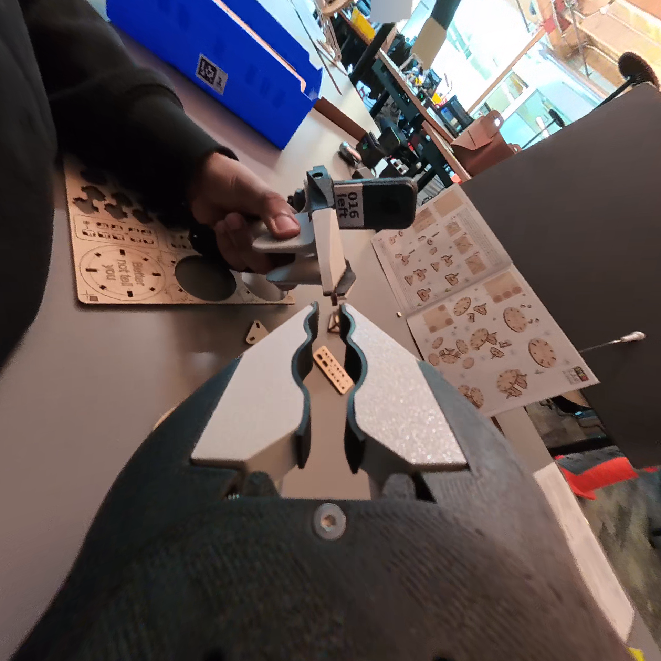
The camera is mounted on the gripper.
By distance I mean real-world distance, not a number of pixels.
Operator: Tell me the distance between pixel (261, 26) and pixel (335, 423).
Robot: Around 68.7 centimeters, point to point.
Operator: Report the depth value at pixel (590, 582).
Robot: About 40.2 centimeters.
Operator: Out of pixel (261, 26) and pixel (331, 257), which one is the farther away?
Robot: Pixel (261, 26) is the more distant one.
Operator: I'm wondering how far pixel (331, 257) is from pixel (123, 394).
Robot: My estimate is 15.9 centimeters.
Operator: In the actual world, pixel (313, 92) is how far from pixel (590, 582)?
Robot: Looks like 90.2 centimeters.
